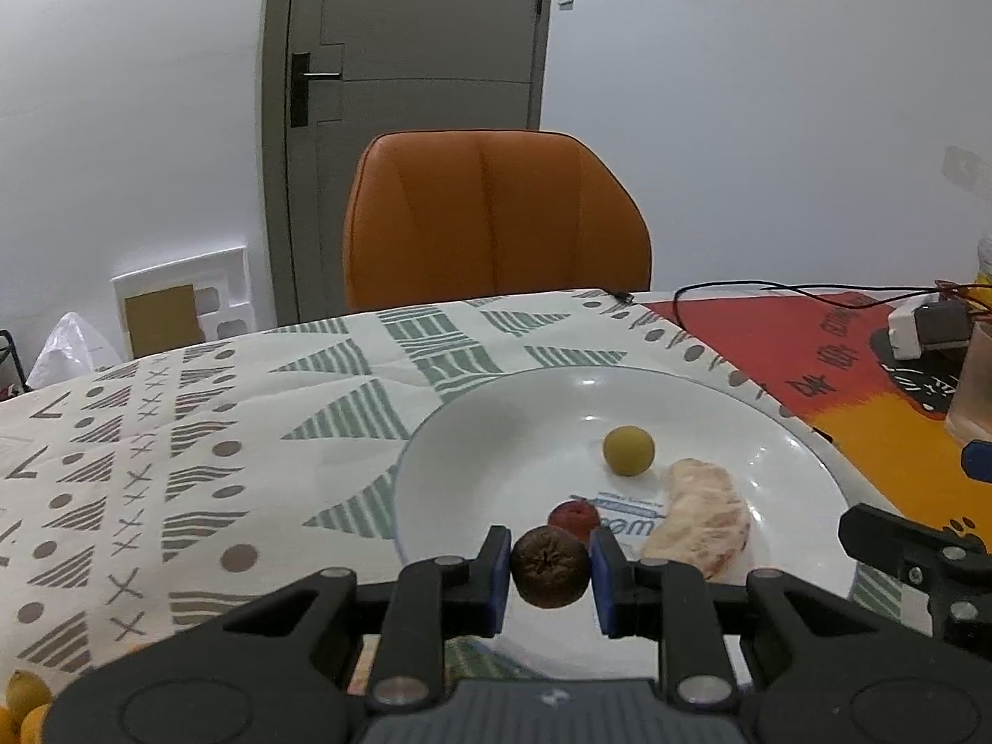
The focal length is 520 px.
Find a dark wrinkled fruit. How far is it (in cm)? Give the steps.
Pixel: (548, 558)
Endpoints: (550, 526), (550, 608)
Size in pixels = 608 − 526 = 82 px
Physical size ≈ 2.1 cm
Distance = focal length × physical size ÷ size in pixels = 520 × 2.1 ÷ 82 = 13.3 cm
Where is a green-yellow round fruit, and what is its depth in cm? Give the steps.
Pixel: (629, 448)
Endpoints: (603, 451), (654, 451)
Size in pixels = 654 − 603 = 51 px
Physical size ≈ 2.7 cm
Distance = focal length × physical size ÷ size in pixels = 520 × 2.7 ÷ 51 = 27.5 cm
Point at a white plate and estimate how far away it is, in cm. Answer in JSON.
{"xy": [513, 448], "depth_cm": 26.6}
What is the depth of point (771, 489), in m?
0.248
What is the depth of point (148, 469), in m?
0.237
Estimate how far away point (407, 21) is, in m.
1.162
